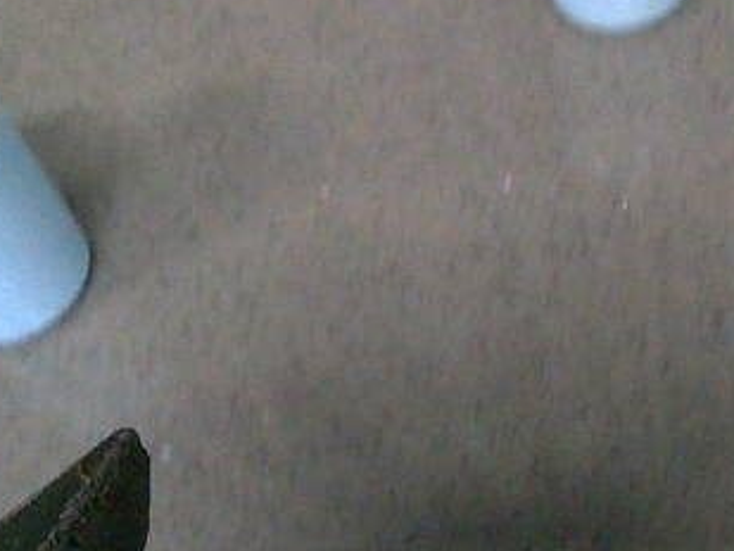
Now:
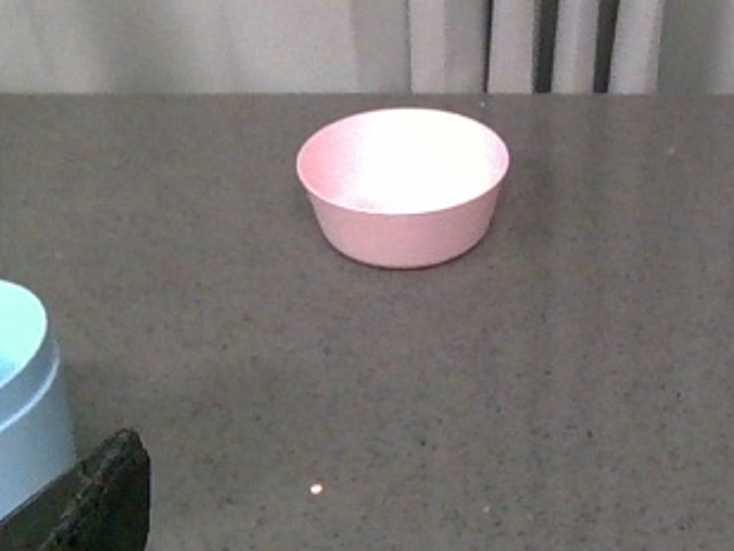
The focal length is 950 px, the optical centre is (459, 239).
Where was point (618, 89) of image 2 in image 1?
out of view
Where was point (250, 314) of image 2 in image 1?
[229, 10]
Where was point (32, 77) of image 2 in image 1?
out of view
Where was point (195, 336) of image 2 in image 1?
[175, 46]
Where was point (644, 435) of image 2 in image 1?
[679, 70]
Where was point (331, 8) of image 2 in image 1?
out of view
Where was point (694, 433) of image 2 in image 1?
out of view
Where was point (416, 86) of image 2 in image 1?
out of view
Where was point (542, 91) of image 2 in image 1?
out of view
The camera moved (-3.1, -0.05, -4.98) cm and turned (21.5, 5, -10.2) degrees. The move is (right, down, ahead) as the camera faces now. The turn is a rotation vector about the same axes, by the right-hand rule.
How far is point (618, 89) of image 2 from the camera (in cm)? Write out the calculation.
In image 1: out of view, so can't triangulate
Depth ≈ 70.6 cm
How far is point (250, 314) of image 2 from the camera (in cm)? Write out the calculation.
In image 1: (229, 10)
Lens distortion: small
Without the rotation = (229, 10) rotated by (-21.5, -5, 10.2) degrees = (159, 324)
Disparity in x = 159 - 250 = -91 px
Pixels from centre = 159 - 459 = -300 px
Depth = (focal length × move right - pixels from centre × move ahead) / disparity = (950 × (-3.1) - (-300) × (-4.98)) / (-91) = (-2945 - 1494) / (-91) = -4439 / (-91) = 48.8 cm
